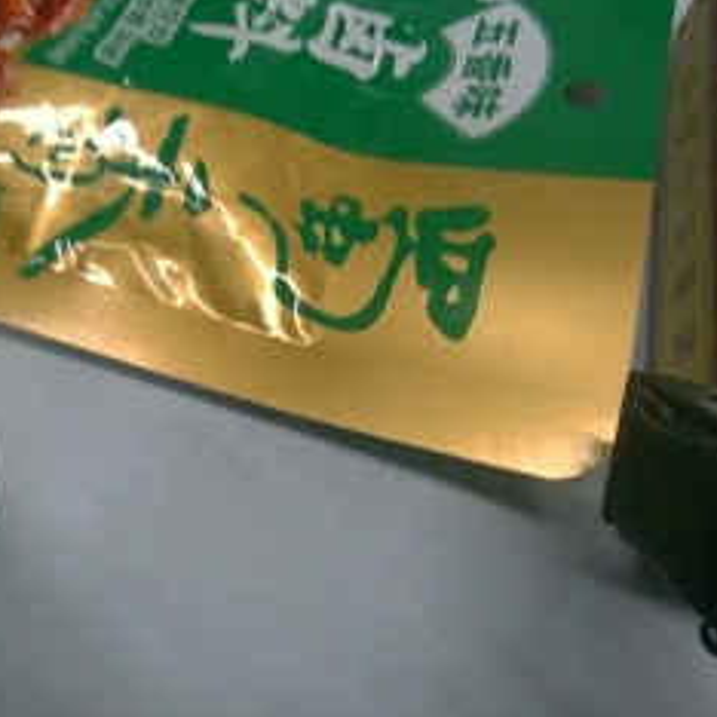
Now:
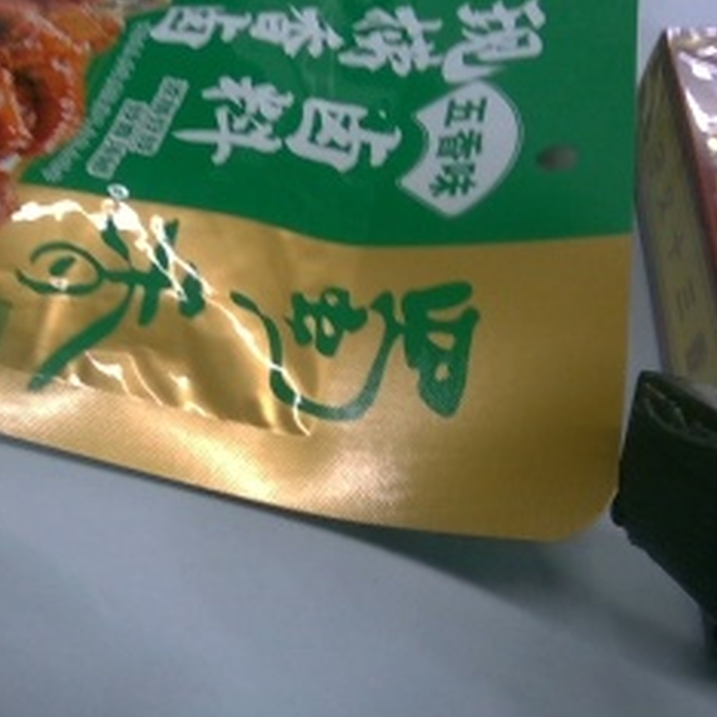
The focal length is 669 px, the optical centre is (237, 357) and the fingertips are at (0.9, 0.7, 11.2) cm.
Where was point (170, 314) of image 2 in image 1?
[174, 210]
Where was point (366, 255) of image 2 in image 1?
[382, 168]
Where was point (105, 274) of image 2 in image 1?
[108, 164]
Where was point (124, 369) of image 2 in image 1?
[121, 262]
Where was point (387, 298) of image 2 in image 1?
[401, 214]
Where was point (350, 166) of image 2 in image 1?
[371, 76]
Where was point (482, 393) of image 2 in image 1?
[493, 322]
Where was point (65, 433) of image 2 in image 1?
[56, 324]
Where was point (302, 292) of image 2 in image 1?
[314, 200]
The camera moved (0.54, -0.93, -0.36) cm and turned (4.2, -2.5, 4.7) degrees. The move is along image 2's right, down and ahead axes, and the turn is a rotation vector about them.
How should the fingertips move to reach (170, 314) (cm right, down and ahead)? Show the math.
In image 1: (174, 210)
Lens distortion: small
Without the rotation = (174, 210) rotated by (-4.2, 2.5, -4.7) degrees = (194, 265)
Shift in y = 265 - 314 = -49 px
Pixels from centre = 265 - 357 = -92 px
Depth = (focal length * move down - pixels from centre * move ahead) / shift = (669 * (-0.93) - (-92) * (-0.36)) / (-49) = (-622.17 - 33.12) / (-49) = -655.29 / (-49) = 13.4 cm
Right of the camera = (x - centre x) * depth / focal length = (170 - 237) * 13.4 / 669 = -1.3 cm
Down from the camera = (y - centre y) * depth / focal length = (314 - 357) * 13.4 / 669 = -0.9 cm
From the fingertips = (right, down, depth) - fingertips = (-1.3, -0.9, 13.4) - (0.9, 0.7, 11.2) = (-2.2, -1.6, 2.2) cm
Between the fingers? no
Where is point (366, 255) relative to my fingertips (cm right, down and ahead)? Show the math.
In image 1: (382, 168)
Lens distortion: small
Without the rotation = (382, 168) rotated by (-4.2, 2.5, -4.7) degrees = (396, 206)
Shift in y = 206 - 255 = -49 px
Pixels from centre = 206 - 357 = -151 px
Depth = (focal length * move down - pixels from centre * move ahead) / shift = (669 * (-0.93) - (-151) * (-0.36)) / (-49) = (-622.17 - 54.36) / (-49) = -676.53 / (-49) = 13.8 cm
Right of the camera = (x - centre x) * depth / focal length = (366 - 237) * 13.8 / 669 = 2.7 cm
Down from the camera = (y - centre y) * depth / focal length = (255 - 357) * 13.8 / 669 = -2.1 cm
From the fingertips = (right, down, depth) - fingertips = (2.7, -2.1, 13.8) - (0.9, 0.7, 11.2) = (1.8, -2.8, 2.6) cm
Between the fingers? no
